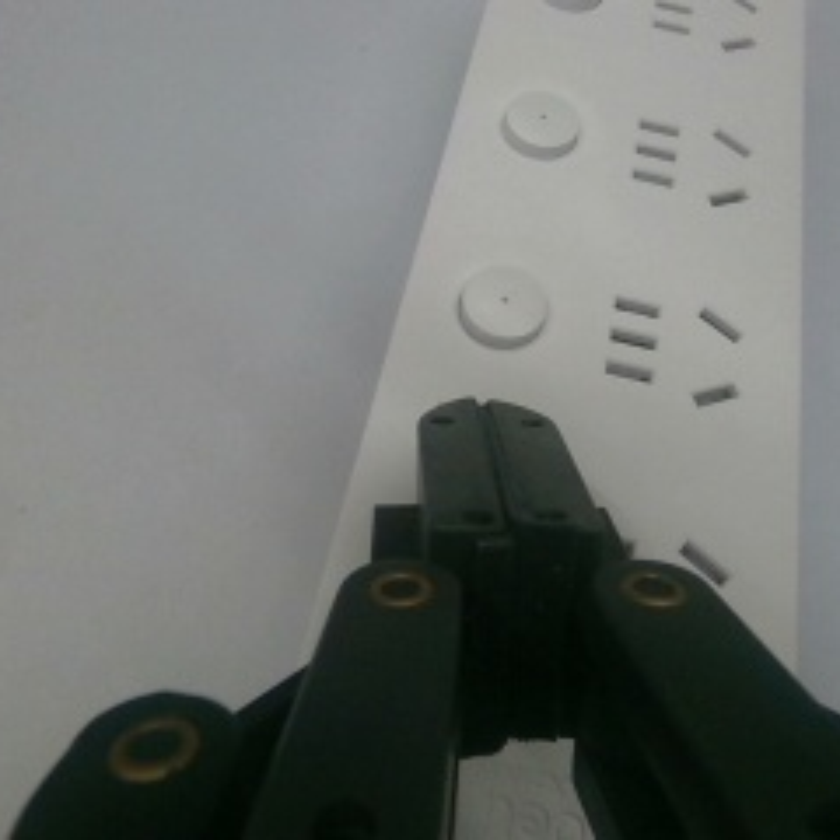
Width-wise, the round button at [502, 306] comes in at 14 mm.
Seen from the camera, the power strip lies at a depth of 127 mm.
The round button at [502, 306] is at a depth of 123 mm.
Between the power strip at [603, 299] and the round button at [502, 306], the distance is 18 mm.
